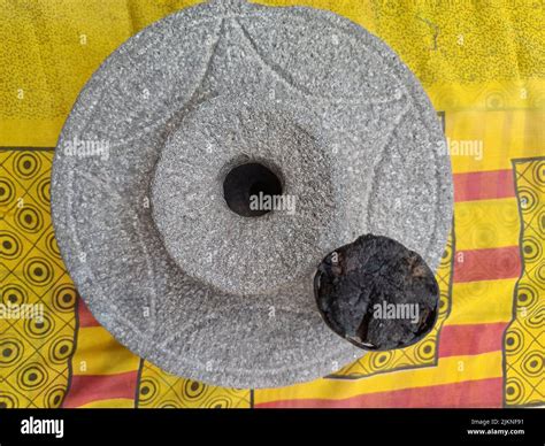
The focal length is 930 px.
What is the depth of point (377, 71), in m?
0.785
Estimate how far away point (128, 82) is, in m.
0.769
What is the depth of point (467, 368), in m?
1.111
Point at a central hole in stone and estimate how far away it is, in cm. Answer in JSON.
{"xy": [251, 189], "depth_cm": 81.7}
